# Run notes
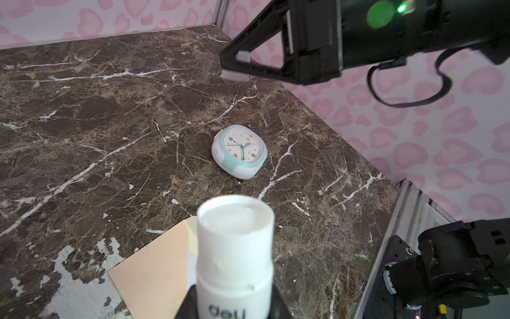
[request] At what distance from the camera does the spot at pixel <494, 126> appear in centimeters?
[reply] 53.4
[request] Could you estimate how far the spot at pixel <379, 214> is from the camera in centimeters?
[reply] 52.9
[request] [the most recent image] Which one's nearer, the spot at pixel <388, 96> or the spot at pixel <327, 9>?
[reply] spot at pixel <327, 9>
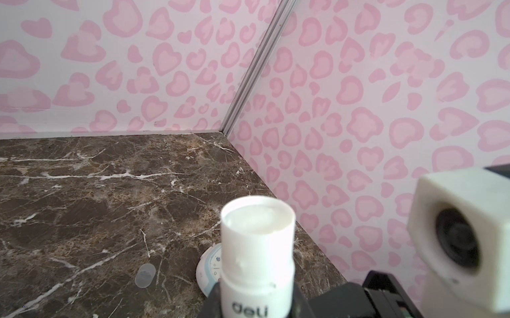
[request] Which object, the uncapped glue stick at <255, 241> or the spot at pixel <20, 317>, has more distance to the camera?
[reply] spot at pixel <20, 317>
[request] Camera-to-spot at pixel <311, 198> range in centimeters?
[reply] 70.6
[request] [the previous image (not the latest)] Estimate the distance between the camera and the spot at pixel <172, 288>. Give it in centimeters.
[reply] 27.6
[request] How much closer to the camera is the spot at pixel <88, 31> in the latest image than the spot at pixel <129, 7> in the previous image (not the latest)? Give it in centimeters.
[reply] 11.9
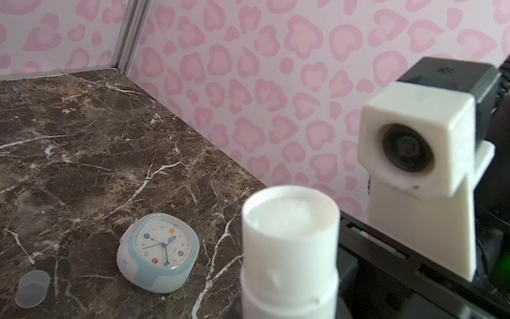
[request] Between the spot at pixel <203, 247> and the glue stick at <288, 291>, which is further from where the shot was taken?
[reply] spot at pixel <203, 247>
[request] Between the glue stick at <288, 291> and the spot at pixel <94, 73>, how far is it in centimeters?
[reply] 75.2
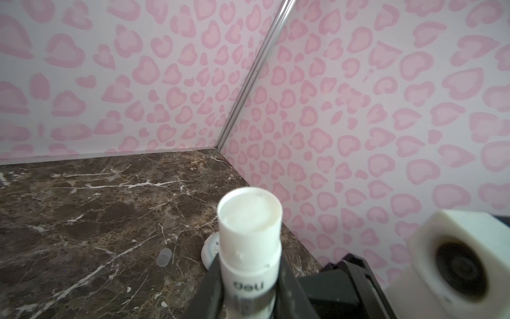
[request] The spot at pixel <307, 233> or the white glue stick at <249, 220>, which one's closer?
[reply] white glue stick at <249, 220>
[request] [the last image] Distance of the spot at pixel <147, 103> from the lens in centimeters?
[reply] 54.6
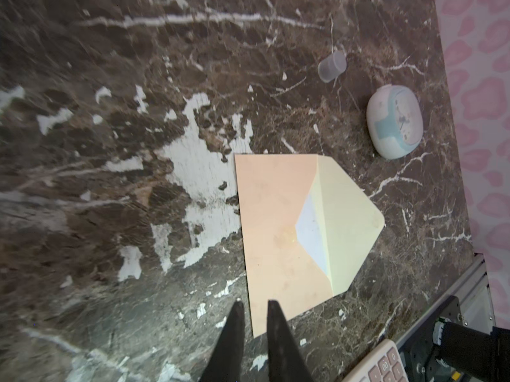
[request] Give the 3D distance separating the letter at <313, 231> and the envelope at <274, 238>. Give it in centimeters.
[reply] 5.3
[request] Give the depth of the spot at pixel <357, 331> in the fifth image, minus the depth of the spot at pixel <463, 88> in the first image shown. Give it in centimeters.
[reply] -26.3
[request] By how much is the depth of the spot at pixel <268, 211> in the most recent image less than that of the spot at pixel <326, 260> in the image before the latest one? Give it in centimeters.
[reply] 46.8
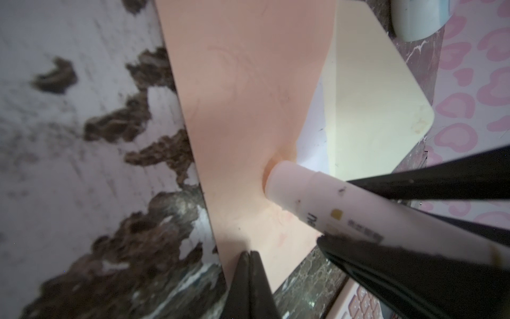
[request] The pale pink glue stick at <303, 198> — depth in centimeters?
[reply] 8.2
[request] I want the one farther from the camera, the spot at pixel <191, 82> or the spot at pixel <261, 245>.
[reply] spot at pixel <261, 245>
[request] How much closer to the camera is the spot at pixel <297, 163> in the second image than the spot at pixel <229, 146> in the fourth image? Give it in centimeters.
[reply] 17.6
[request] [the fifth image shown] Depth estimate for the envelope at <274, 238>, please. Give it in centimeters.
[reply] 21.8
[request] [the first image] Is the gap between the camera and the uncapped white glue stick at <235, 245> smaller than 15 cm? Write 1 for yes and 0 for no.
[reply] 1
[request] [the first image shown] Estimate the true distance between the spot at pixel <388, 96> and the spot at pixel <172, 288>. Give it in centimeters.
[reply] 62.4
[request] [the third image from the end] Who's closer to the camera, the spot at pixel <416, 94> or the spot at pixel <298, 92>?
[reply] spot at pixel <416, 94>
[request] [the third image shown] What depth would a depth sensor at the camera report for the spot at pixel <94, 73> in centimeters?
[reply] 68.8
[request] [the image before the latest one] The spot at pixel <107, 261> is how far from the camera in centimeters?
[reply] 14.9
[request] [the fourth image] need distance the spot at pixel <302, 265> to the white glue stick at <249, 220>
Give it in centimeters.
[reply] 62.5
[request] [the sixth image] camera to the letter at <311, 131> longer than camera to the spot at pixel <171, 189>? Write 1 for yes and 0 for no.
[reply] 1
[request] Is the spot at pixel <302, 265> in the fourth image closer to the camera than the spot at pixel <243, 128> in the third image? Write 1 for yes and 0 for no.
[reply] 1
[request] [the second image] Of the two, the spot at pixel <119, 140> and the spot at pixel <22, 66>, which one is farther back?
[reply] spot at pixel <119, 140>
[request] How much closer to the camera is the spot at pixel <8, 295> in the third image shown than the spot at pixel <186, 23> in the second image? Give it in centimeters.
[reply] 19.9
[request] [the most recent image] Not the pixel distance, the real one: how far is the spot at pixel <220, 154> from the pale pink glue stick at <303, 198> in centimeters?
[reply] 4.2
